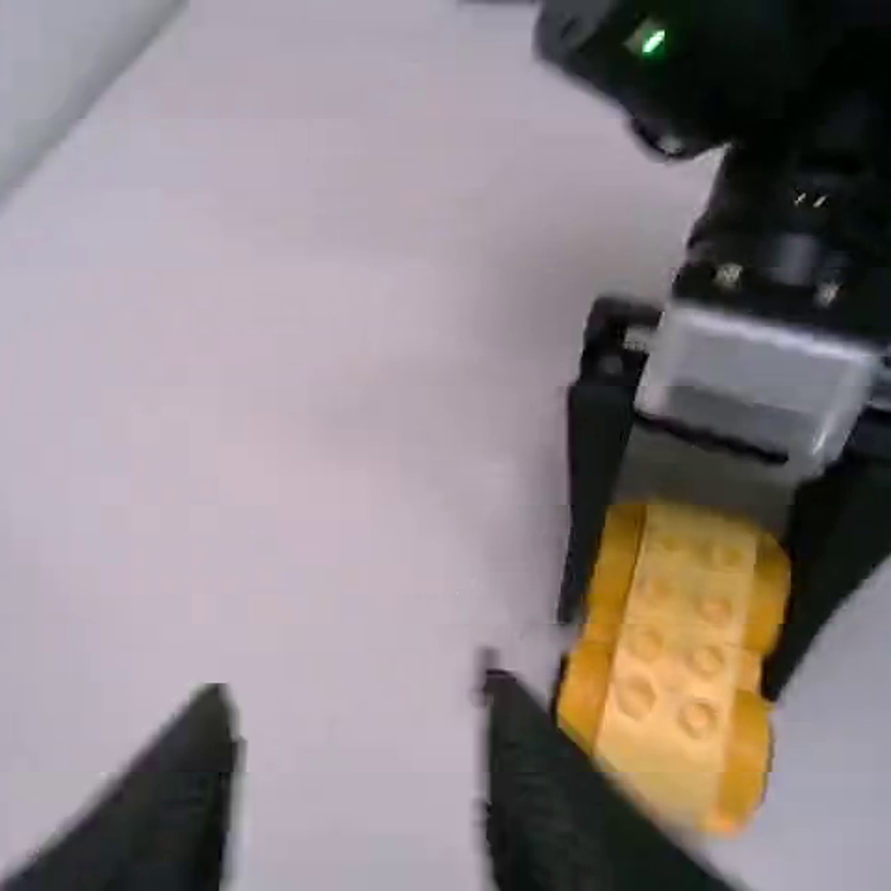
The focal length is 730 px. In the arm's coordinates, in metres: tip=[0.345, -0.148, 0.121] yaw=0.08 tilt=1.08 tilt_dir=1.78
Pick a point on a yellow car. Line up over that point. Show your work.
Yellow car: pixel (678, 652)
Going straight down, the gripper lands at: (477, 851)
Error right in the image ≈ 0.065 m
Error up in the image ≈ 0.043 m
Image right, in the arm's axes = (cos(yaw), sin(yaw)) = (cos(0.08), sin(0.08)) = (0.997, 0.080)
Image up, in the arm's axes = (-sin(yaw), cos(yaw)) = (-0.080, 0.997)
Move = error right · image right + error up · image up = 0.065 · (0.997, 0.080) + 0.043 · (-0.080, 0.997) = (0.061, 0.048) m
Goal = tip + move = (0.345, -0.148) + (0.061, 0.048) = (0.406, -0.100) m
Length of the move = √(0.061² + 0.048²) = 0.078 m
Already lined up (within 0.02 m)? 0.078 ≥ 0.02, so no
